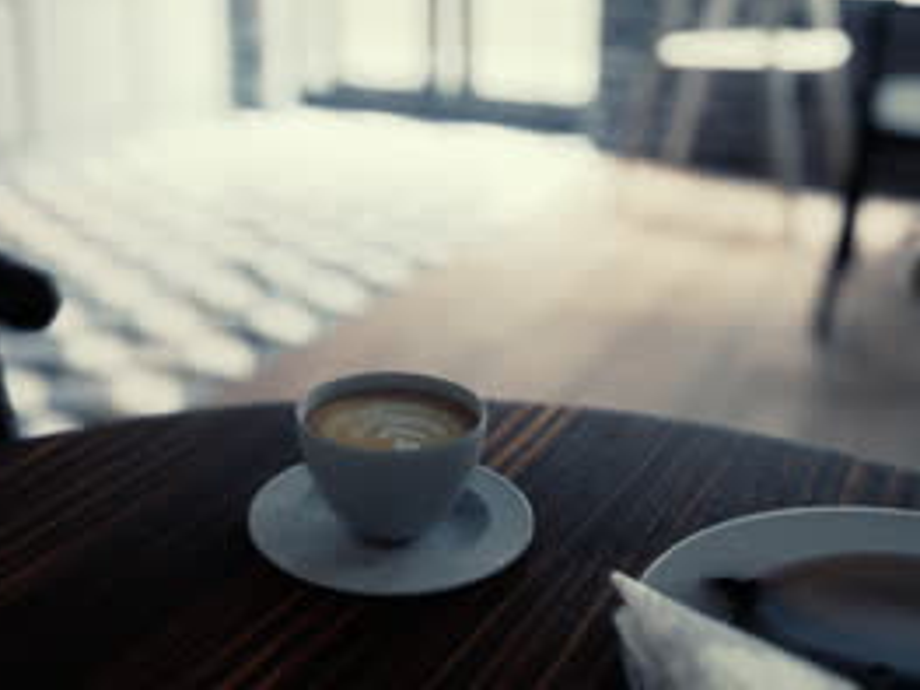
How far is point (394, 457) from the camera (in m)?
0.57
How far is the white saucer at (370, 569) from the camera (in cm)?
58.6
